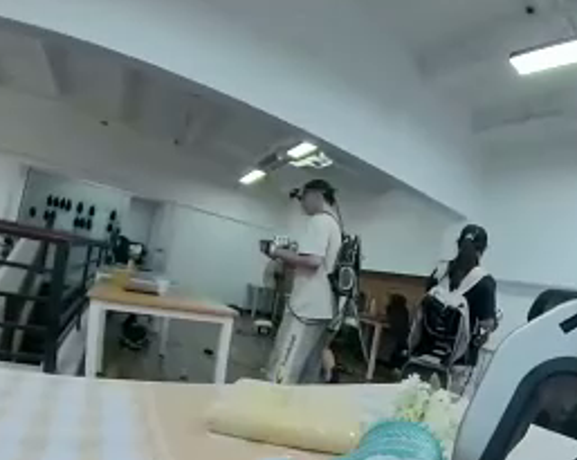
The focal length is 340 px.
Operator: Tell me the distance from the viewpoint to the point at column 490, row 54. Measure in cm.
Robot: 280.6 centimetres
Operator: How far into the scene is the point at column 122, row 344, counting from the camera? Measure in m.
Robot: 3.474 metres
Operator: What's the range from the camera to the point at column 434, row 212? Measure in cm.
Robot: 408.2 centimetres
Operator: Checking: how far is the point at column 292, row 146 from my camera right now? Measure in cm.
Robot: 516.1 centimetres
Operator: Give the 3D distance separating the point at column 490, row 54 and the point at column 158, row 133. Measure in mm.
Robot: 4908 millimetres
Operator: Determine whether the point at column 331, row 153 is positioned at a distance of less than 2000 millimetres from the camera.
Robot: no
